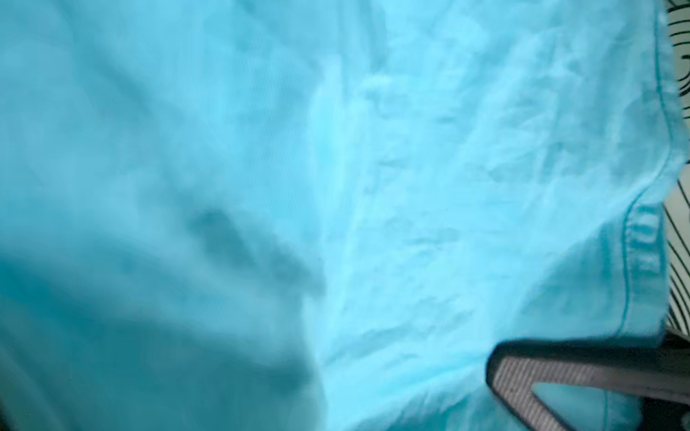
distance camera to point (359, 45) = 9 cm
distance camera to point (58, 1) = 5 cm
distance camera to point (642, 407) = 22 cm
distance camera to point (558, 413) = 21 cm
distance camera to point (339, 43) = 8 cm
